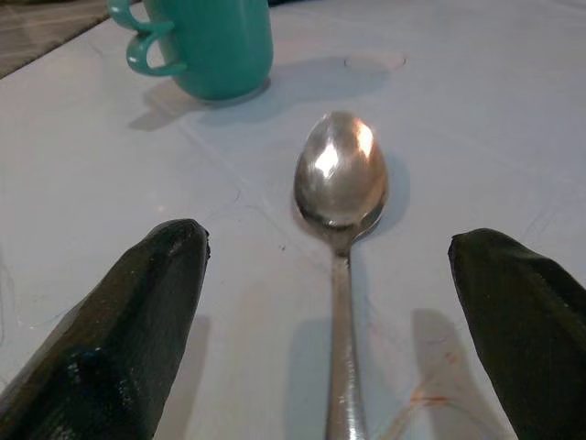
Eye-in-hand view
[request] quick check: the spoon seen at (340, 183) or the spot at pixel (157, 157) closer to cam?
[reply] Closer: the spoon seen at (340, 183)
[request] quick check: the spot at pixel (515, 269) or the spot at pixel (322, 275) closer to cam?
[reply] Closer: the spot at pixel (515, 269)
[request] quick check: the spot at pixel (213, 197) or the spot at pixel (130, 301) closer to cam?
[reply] Closer: the spot at pixel (130, 301)
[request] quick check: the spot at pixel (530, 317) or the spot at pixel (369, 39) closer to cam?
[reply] Closer: the spot at pixel (530, 317)
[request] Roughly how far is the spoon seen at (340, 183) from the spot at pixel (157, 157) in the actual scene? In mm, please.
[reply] 108 mm or so.
